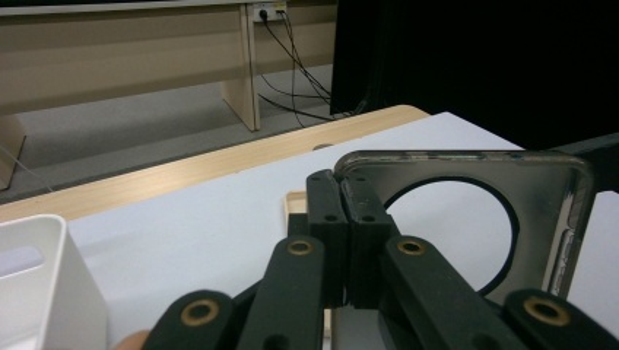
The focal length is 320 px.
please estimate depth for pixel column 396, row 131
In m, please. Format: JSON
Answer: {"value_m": 0.51}
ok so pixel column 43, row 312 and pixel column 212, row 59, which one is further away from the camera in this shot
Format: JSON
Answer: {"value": "pixel column 212, row 59"}
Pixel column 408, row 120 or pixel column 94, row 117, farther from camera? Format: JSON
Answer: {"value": "pixel column 94, row 117"}
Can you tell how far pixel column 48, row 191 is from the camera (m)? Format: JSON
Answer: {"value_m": 1.40}
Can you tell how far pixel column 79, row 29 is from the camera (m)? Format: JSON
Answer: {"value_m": 1.24}
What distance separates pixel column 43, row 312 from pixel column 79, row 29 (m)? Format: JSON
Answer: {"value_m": 1.40}
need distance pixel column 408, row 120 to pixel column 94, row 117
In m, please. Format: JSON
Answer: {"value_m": 2.09}
